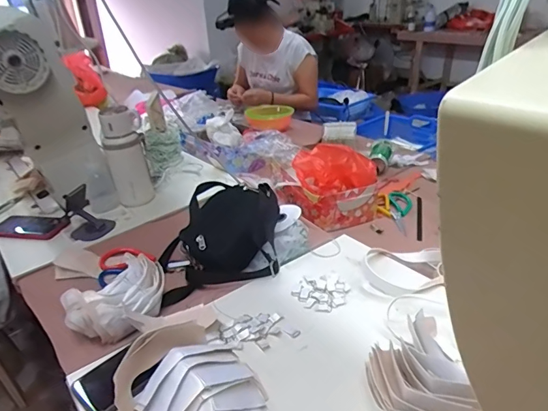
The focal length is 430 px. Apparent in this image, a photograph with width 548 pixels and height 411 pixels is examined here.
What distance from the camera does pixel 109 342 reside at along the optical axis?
0.665 m

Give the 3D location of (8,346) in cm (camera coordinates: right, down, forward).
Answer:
(-98.2, 52.3, 158.2)

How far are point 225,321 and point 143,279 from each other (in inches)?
6.52

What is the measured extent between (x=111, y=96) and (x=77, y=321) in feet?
4.549

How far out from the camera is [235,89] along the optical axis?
6.371 feet

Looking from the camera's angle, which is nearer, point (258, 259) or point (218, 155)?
point (258, 259)

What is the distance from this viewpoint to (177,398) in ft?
1.566

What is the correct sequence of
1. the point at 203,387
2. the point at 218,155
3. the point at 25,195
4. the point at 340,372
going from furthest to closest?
the point at 218,155, the point at 25,195, the point at 340,372, the point at 203,387

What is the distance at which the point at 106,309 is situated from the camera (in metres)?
0.645

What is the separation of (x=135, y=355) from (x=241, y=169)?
2.798 ft

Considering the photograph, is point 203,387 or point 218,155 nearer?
point 203,387

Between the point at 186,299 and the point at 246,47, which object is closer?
the point at 186,299

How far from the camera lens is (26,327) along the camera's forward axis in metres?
1.681

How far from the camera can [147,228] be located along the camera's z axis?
0.915 m

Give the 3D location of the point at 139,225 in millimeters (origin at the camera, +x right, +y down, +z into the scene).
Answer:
(-285, 42, 908)

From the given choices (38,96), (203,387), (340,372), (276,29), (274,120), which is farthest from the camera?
(276,29)

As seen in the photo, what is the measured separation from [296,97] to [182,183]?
3.346 ft

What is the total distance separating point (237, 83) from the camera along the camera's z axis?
1990 mm

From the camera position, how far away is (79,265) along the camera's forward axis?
0.822 m

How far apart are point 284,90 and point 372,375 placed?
5.495ft

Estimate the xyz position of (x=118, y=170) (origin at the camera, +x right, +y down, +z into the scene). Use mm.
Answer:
(-348, -78, 956)

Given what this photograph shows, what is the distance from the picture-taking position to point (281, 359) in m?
0.581

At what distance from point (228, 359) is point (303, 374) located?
0.104 meters
